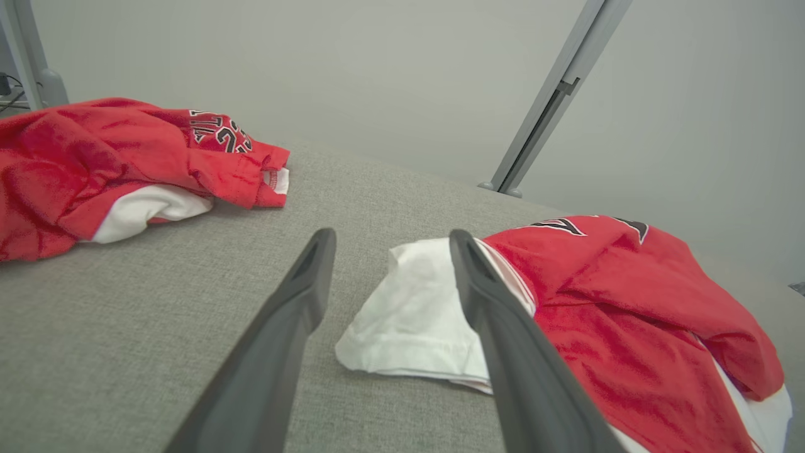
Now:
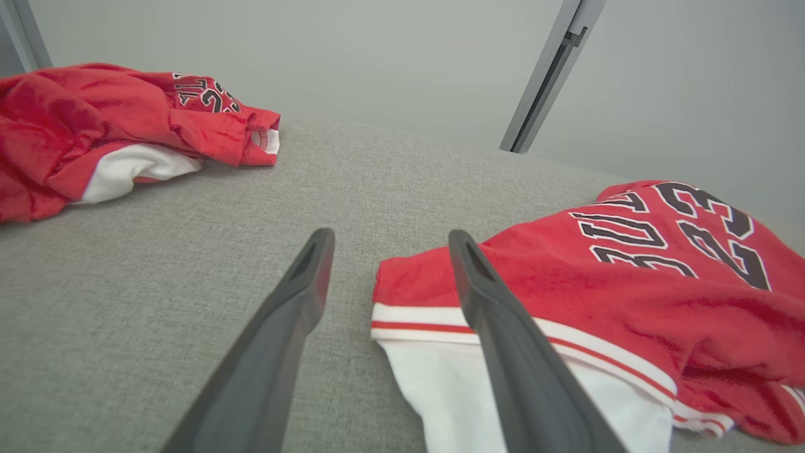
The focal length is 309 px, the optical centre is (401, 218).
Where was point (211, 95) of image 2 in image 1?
[226, 134]
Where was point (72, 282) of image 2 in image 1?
[83, 332]
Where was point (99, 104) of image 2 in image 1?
[117, 145]
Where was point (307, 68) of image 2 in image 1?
[310, 94]
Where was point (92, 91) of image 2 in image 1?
[112, 132]
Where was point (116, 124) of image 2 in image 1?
[133, 166]
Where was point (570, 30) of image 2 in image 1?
[563, 79]
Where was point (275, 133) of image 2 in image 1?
[285, 172]
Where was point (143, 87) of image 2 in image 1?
[163, 128]
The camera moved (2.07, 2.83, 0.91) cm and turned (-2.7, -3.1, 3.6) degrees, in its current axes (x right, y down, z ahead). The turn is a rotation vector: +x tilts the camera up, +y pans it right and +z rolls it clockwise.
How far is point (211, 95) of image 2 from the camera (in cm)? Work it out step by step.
In image 1: (226, 134)
Lens distortion: small
Corrected for the turn = (226, 134) rotated by (2.7, 3.1, -3.6) degrees = (240, 131)
Disparity in y = 131 - 95 = 36 px
Pixels from centre = 131 - 218 = -87 px
Depth = (focal length * move down - pixels from centre * move ahead) / disparity = (309 * 2.83 - (-87) * 0.91) / 36 = (874.47 - (-79.17)) / 36 = 953.64 / 36 = 26.5 cm
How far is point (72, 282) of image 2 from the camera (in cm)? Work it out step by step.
In image 1: (83, 332)
Lens distortion: too large to triangulate
Depth ~ 15.4 cm
